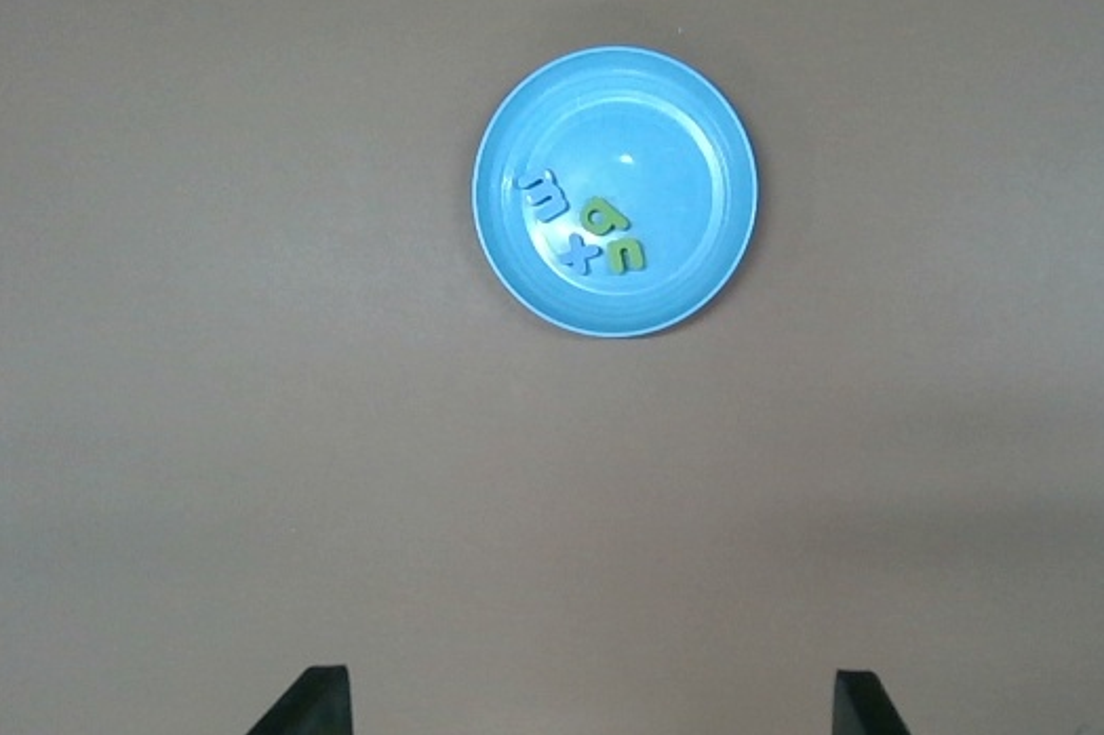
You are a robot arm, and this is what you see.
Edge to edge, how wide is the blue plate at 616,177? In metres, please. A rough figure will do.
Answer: Around 0.20 metres across.
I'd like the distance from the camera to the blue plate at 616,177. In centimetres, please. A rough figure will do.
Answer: Somewhere near 59 centimetres.
